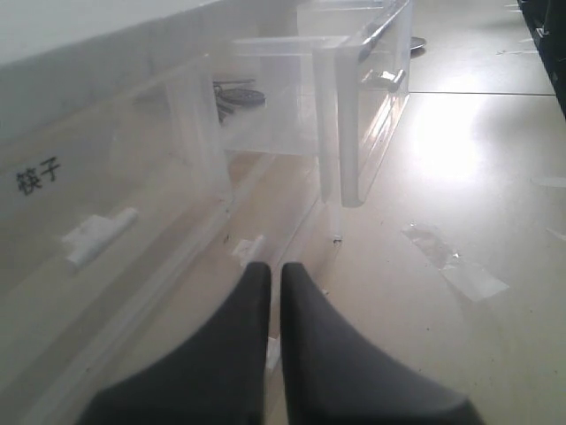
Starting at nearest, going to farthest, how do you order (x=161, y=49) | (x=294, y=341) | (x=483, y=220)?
(x=294, y=341) → (x=161, y=49) → (x=483, y=220)

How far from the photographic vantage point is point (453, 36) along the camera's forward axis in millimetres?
1046

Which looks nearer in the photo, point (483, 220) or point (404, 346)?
point (404, 346)

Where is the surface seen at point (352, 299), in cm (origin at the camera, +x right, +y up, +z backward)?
(5.3, -7.9, -32.4)

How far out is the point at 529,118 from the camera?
1.920ft

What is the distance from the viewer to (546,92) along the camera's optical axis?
66.2 cm

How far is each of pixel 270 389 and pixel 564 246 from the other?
0.262 metres

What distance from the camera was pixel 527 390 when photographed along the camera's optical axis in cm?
24.9

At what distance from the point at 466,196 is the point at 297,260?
18.9 cm

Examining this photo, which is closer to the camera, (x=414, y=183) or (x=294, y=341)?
(x=294, y=341)

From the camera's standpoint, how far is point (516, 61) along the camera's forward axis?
32.30 inches

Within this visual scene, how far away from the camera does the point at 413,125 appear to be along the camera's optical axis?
603 millimetres

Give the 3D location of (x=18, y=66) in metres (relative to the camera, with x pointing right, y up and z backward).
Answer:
(-0.052, 0.025, -0.087)

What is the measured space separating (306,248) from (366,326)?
0.100 m

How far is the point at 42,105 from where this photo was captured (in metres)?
0.094

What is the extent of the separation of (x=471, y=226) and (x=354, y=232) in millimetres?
103

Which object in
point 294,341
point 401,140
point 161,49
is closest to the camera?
point 294,341

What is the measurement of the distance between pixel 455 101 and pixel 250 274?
2.119 feet

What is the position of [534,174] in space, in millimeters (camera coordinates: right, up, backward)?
(263, 19, -456)

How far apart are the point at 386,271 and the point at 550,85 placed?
531 mm

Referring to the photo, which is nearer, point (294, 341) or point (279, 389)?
point (294, 341)

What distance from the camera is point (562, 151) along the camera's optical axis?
1.623 feet

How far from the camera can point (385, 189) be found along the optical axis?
18.07 inches
